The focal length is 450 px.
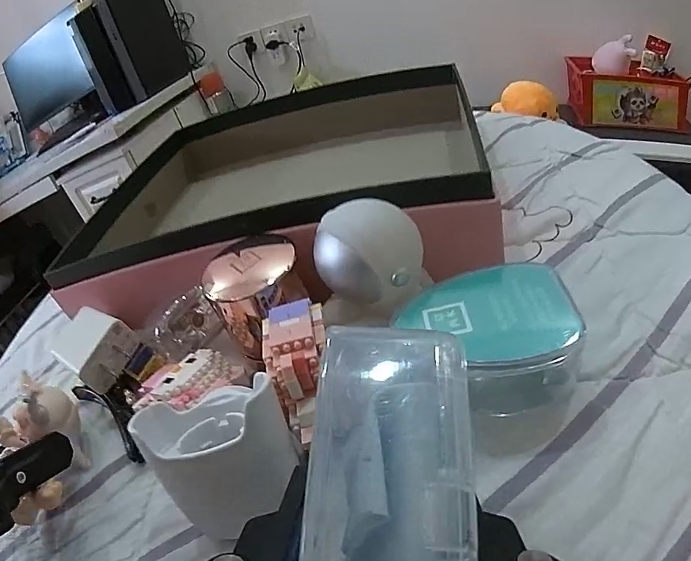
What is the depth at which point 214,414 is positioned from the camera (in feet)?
0.52

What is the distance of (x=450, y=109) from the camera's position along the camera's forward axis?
37.8 centimetres

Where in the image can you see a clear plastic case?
(384, 524)

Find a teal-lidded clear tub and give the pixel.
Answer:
[491,324]

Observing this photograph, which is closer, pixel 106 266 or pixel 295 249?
pixel 295 249

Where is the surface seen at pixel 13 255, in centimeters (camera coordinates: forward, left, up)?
(149.5, 135.1, 17.7)

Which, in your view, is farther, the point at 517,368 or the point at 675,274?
the point at 675,274

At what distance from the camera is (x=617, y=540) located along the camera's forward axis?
0.10 m

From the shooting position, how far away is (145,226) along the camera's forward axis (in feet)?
1.20

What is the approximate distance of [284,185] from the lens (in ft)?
1.19

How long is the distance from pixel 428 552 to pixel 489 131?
1.139 ft

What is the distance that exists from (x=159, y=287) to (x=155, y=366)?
0.05 m

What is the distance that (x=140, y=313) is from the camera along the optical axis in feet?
0.86

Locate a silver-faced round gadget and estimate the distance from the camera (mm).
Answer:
(366, 256), 167 mm

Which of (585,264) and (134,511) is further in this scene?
(585,264)

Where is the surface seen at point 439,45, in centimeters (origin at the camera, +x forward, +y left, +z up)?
(120.6, -25.9, 71.3)

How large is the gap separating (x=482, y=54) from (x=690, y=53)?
66.4 centimetres

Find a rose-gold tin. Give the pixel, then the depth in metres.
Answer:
(252, 281), 0.187 metres

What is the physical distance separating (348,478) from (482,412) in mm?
89

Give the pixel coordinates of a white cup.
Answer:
(216,460)

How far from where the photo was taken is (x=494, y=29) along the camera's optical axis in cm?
112.9

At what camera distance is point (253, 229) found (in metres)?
0.22
